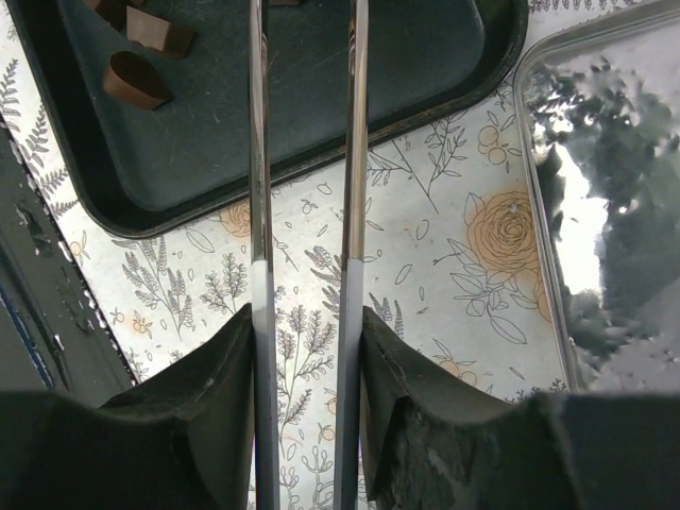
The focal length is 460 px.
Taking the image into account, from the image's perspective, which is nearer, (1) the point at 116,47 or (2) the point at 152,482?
(2) the point at 152,482

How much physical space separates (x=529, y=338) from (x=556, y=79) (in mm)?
124

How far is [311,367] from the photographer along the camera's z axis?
0.842 feet

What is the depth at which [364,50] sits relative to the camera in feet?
0.42

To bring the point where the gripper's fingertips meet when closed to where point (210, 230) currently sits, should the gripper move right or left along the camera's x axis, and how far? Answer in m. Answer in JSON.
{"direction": "left", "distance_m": 0.064}

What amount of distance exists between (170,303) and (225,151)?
96mm

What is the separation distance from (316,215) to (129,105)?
0.13 m

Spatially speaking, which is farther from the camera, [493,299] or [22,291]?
[22,291]

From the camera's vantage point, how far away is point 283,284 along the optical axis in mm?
255

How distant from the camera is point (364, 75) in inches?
5.07

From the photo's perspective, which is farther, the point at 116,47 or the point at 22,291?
the point at 22,291

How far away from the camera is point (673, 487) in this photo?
31 mm

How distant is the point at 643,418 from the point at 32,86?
0.34m

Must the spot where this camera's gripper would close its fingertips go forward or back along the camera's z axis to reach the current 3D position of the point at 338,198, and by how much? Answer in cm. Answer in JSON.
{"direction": "forward", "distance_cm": 9.6}

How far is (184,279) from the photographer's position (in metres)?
0.27

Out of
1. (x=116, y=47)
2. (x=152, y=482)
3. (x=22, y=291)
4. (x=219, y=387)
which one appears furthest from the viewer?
(x=22, y=291)

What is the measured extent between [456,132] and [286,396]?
0.556 ft

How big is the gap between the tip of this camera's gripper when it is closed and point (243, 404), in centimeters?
4.6

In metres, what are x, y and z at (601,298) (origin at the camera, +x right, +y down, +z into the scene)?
(0.123, 0.020, 0.224)

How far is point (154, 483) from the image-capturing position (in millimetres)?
53

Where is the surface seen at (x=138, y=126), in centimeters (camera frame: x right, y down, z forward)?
(-11.7, -7.4, 26.0)

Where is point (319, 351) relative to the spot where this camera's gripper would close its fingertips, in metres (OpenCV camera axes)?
(-0.001, 0.033, 0.106)

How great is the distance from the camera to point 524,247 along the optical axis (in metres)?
0.23

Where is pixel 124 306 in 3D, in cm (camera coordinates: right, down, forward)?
(-13.3, 3.2, 27.5)

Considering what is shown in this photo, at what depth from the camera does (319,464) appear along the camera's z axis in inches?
10.31

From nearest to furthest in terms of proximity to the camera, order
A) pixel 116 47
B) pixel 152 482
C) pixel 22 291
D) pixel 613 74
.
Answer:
1. pixel 152 482
2. pixel 613 74
3. pixel 116 47
4. pixel 22 291
